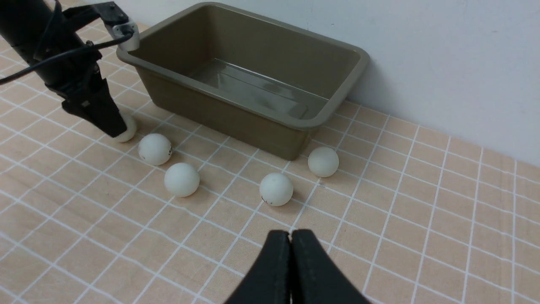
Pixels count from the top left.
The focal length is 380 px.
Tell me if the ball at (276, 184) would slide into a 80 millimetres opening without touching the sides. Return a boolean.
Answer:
True
